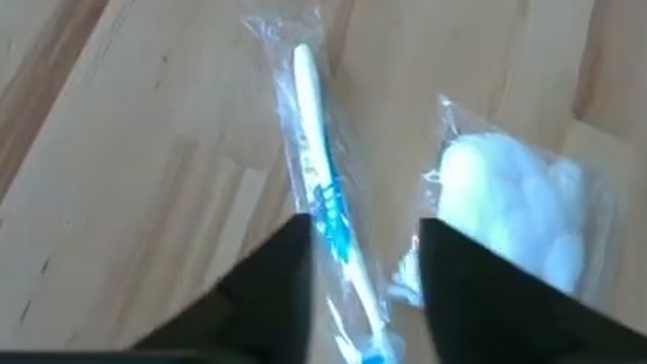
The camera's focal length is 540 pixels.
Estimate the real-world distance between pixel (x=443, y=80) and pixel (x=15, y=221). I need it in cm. 19.0 centimeters
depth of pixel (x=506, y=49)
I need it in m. 0.268 meters
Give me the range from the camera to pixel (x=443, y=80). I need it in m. 0.255 meters
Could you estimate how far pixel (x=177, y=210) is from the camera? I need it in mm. 211 millimeters
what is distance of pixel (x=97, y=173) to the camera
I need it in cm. 20.5 centimeters
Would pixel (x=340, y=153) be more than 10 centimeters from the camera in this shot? yes
